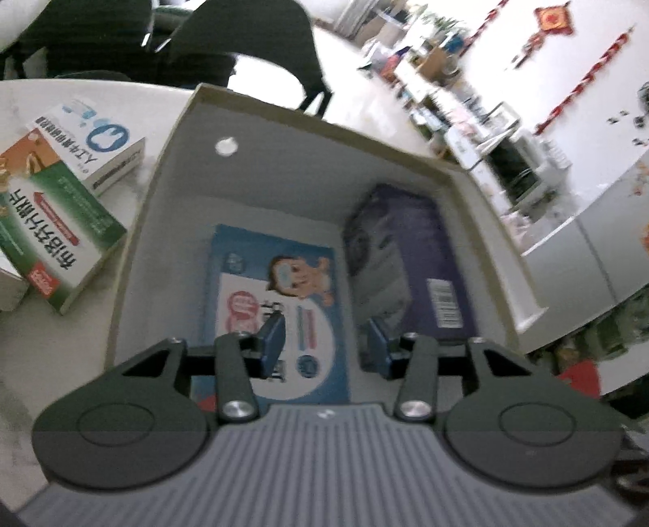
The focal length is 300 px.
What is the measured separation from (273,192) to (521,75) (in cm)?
261.8

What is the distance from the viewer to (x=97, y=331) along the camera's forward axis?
0.481 feet

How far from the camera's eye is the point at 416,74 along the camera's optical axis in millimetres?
2469

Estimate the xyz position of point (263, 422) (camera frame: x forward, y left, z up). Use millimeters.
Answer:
(56, 14, -35)

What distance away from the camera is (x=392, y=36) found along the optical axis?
3.200m

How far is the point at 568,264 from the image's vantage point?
1107 mm

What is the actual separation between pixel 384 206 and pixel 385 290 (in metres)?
0.061

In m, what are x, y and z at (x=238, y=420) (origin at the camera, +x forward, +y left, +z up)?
(0.057, 0.019, -0.036)

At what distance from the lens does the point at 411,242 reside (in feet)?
0.666

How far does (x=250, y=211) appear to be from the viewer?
0.246 m

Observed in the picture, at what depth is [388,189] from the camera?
228 millimetres

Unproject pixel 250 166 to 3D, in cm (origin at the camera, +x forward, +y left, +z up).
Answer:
(21.4, 5.7, 6.6)

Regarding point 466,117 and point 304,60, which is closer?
point 304,60

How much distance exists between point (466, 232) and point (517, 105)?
2422 millimetres

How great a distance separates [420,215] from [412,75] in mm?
2993

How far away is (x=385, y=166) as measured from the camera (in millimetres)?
222

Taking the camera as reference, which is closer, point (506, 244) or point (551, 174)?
point (506, 244)

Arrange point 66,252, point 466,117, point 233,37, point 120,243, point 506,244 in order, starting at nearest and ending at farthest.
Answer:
point 66,252
point 120,243
point 506,244
point 233,37
point 466,117

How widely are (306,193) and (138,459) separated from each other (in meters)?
0.222

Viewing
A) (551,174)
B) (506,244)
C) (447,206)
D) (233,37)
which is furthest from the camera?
(551,174)

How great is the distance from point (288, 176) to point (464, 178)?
1.170 ft

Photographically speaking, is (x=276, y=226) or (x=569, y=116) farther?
(x=569, y=116)

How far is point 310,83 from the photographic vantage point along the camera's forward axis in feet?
2.475
